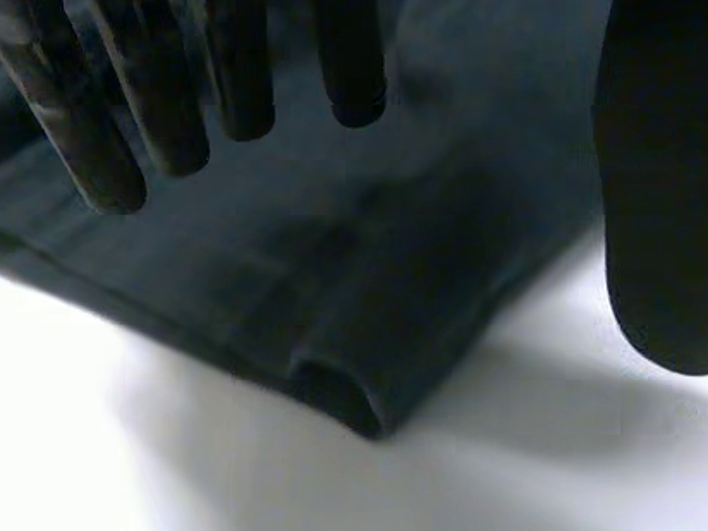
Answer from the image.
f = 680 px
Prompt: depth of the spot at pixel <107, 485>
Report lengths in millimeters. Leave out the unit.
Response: 255

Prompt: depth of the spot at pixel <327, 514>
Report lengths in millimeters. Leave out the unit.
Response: 220

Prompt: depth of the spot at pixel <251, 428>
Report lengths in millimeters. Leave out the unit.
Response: 254

